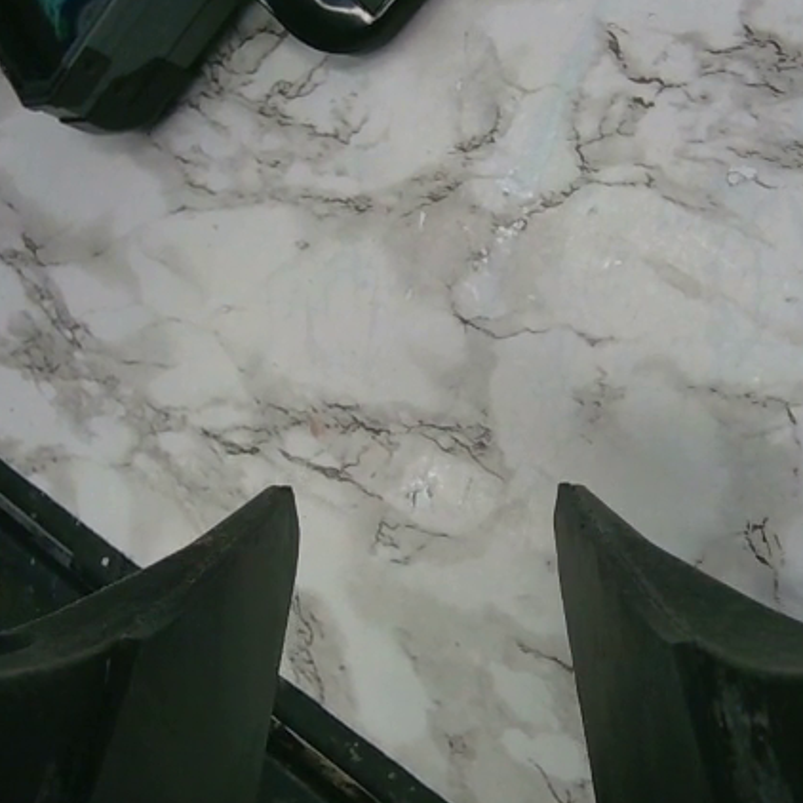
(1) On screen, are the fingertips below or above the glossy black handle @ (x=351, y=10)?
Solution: below
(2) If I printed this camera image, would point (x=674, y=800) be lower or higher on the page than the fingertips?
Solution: lower
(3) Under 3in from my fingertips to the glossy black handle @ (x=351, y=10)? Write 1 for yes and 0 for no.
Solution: 0
